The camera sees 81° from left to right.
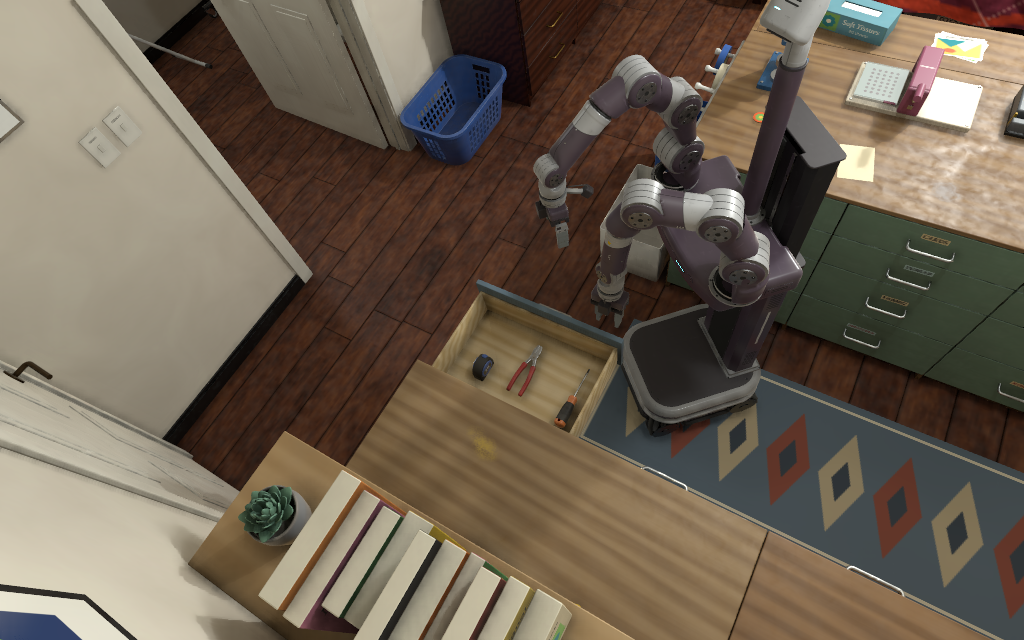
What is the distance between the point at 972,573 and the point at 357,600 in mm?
2222

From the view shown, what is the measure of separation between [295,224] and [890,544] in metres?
2.996

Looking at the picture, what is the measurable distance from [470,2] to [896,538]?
2.933m

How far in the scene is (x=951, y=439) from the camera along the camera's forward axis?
2.226 metres

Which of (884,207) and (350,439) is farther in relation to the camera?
(350,439)

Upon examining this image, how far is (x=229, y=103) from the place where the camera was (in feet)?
12.450

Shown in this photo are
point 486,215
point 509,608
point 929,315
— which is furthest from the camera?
point 486,215

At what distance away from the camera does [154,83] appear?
78.53 inches

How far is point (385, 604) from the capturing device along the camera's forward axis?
634 mm

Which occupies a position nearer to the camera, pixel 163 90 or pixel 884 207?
pixel 884 207

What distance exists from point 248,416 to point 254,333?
0.394m

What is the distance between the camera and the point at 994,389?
7.042 feet

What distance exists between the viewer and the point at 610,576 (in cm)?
138.7

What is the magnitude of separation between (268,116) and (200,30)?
1200 mm

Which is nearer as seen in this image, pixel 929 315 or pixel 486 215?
pixel 929 315

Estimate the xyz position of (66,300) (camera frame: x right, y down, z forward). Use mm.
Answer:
(-1494, -65, 2024)

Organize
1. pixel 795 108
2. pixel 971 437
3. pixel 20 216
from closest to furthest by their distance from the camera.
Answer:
1. pixel 795 108
2. pixel 20 216
3. pixel 971 437

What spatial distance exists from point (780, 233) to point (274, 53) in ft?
9.148

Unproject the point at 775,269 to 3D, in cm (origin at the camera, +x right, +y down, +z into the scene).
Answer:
(64.7, -12.4, 148.3)

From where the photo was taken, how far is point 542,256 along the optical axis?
288.6 centimetres

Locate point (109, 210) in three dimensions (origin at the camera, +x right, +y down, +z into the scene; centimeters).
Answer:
(-135.8, -37.0, 203.7)

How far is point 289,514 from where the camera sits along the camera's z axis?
867mm

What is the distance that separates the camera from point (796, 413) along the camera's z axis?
7.707 ft
